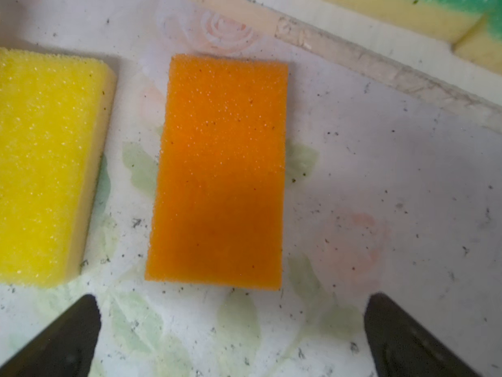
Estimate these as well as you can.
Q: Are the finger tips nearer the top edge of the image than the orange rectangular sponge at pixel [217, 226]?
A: No.
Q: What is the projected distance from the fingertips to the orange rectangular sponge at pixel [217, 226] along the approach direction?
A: Around 0.050 meters to go.
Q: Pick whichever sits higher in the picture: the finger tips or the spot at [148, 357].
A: The finger tips are higher in the picture.
